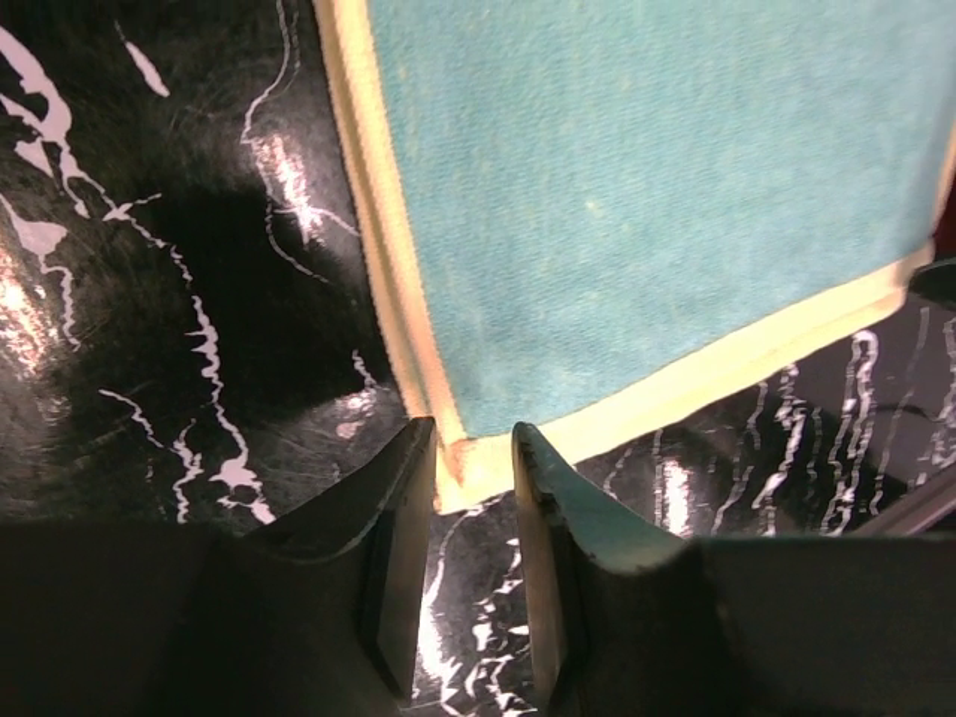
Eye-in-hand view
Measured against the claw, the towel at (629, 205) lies right.
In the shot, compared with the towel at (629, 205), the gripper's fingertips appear lower.
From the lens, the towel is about 17 cm away.
